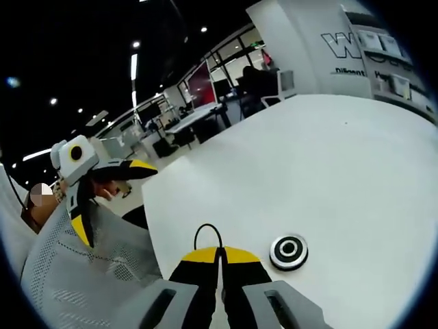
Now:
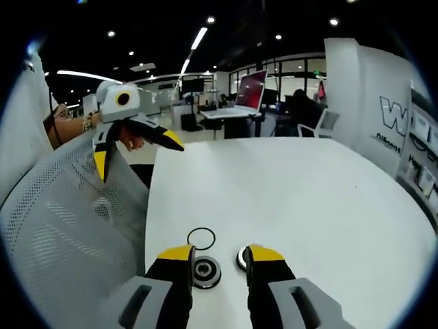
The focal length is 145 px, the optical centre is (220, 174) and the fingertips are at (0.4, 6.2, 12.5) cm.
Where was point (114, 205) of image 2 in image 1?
[130, 262]
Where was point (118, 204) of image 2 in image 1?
[131, 259]
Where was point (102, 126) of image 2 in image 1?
[70, 190]
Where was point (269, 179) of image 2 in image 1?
[259, 159]
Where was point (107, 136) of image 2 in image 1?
[77, 198]
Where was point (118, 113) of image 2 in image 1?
[79, 169]
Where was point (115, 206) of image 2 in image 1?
[130, 262]
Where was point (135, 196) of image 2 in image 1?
[137, 243]
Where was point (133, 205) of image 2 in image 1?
[141, 253]
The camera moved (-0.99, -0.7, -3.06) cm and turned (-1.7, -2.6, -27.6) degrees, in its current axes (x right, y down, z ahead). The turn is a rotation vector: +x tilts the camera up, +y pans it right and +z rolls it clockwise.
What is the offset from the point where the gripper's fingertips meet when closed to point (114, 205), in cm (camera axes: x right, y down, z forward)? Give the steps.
Same point in image 1: (130, 262)
Lens distortion: too large to triangulate
Estimated depth ≈ 19.8 cm
Right of the camera ≈ -18.4 cm
Down from the camera ≈ 5.5 cm
Offset = (right, down, depth) - fingertips = (-18.4, 5.5, 19.8) - (0.4, 6.2, 12.5) = (-18.8, -0.7, 7.3) cm
Between the fingers? no
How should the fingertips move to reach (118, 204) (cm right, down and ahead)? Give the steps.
Same point in image 1: (131, 259)
Lens distortion: too large to triangulate
Estimated depth ≈ 21.0 cm
Right of the camera ≈ -18.3 cm
Down from the camera ≈ 5.4 cm
Offset = (right, down, depth) - fingertips = (-18.3, 5.4, 21.0) - (0.4, 6.2, 12.5) = (-18.7, -0.8, 8.5) cm
Between the fingers? no
